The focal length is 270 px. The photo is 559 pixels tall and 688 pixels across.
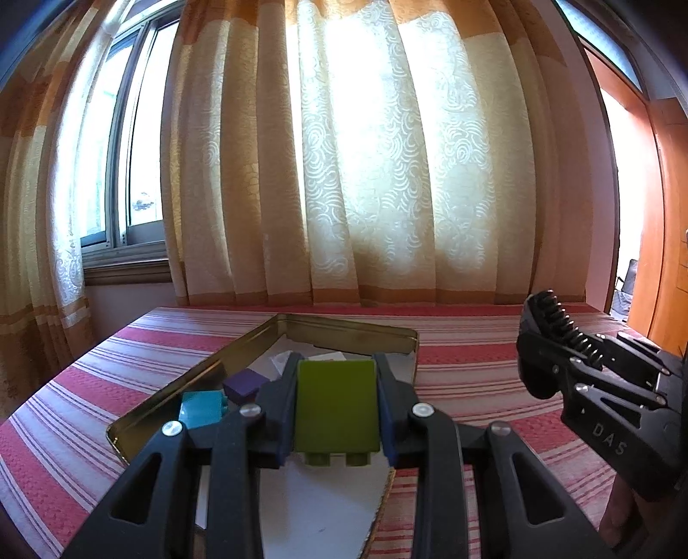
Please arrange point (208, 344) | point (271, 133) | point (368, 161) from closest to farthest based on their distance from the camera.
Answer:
point (208, 344) → point (271, 133) → point (368, 161)

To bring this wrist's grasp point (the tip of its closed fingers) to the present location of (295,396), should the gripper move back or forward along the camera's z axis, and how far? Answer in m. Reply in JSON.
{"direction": "back", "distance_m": 0.038}

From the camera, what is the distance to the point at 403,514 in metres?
0.129

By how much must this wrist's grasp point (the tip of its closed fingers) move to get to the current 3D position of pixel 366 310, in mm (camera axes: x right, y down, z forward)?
(58, -2, 385)

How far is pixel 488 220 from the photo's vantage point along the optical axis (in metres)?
0.453

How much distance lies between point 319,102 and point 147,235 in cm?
64.9

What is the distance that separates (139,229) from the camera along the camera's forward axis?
0.650 metres

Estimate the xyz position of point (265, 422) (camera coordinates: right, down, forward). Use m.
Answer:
(-0.022, 0.041, 0.074)

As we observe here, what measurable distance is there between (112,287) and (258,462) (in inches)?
32.84

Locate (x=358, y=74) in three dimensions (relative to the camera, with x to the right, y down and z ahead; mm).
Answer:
(44, -440, 389)

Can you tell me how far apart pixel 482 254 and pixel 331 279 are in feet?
1.045

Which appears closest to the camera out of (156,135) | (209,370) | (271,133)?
(209,370)

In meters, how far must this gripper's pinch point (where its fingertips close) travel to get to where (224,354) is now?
0.181

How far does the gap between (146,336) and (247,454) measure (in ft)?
1.494

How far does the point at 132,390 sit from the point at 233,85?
1.824 ft

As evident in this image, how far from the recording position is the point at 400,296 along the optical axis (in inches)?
20.69

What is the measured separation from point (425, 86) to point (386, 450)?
59.3cm

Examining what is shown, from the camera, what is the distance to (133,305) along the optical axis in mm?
594

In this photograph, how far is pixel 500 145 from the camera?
1.396ft

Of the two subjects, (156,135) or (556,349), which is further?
(156,135)

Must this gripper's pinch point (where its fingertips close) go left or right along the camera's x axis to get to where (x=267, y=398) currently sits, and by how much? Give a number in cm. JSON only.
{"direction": "left", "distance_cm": 2.4}

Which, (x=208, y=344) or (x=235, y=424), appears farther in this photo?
(x=208, y=344)

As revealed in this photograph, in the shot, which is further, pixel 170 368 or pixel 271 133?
pixel 271 133

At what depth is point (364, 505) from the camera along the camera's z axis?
136mm

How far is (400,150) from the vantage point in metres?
0.417

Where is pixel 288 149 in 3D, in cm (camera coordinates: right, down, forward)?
(-8.7, -26.1, 41.8)

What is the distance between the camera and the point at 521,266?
1.615 feet
